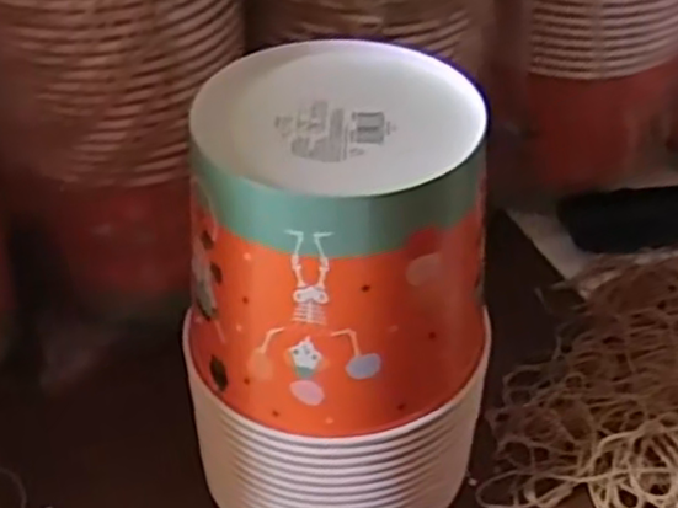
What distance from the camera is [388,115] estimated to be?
0.415 m

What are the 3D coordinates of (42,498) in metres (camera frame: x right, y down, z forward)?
(-0.181, 0.150, 0.521)

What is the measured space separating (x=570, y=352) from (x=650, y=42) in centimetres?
22.3

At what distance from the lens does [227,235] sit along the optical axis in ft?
1.260

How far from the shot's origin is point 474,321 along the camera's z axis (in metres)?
0.440

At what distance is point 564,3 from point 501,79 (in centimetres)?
6.1

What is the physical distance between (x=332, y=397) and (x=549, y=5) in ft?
1.112

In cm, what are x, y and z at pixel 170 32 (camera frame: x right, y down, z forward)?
(-9.3, -12.0, 49.9)

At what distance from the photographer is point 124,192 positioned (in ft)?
1.781

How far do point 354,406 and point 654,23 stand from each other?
1.231 feet

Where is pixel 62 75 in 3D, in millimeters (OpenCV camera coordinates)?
(-153, -97, 495)

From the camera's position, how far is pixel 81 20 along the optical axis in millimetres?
472

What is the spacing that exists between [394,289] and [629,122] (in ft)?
1.240

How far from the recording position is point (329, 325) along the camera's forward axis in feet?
1.257

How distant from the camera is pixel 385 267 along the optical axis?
37.2cm

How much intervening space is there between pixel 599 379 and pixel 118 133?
1.106 feet

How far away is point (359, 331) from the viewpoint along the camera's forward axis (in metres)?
0.386

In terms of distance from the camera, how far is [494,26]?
1.966ft
